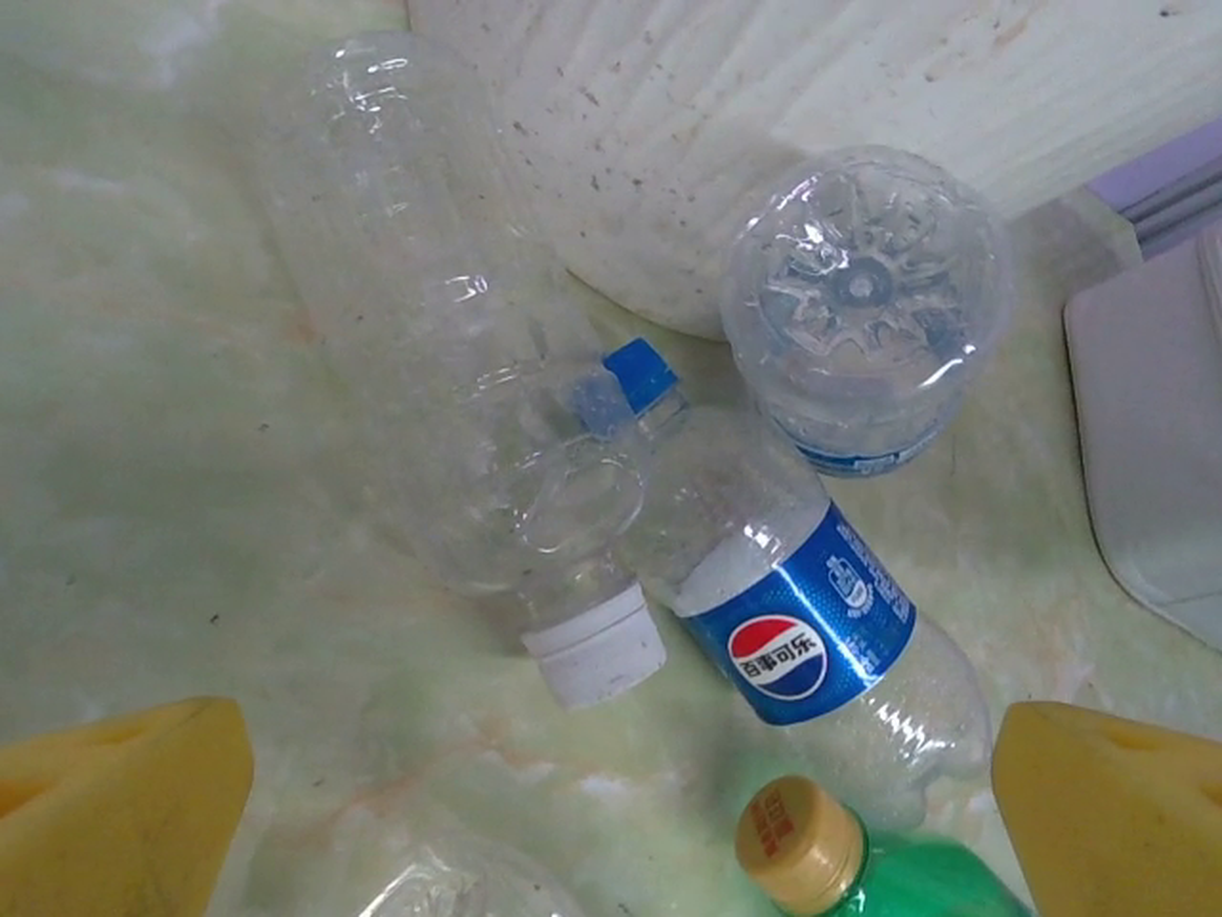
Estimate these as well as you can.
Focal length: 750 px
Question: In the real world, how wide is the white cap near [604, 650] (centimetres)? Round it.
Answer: 3

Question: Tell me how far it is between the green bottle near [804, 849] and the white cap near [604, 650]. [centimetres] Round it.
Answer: 7

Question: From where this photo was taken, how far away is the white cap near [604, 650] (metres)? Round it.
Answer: 0.17

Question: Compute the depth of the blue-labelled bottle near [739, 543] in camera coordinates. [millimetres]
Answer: 197

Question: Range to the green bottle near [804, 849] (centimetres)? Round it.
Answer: 19

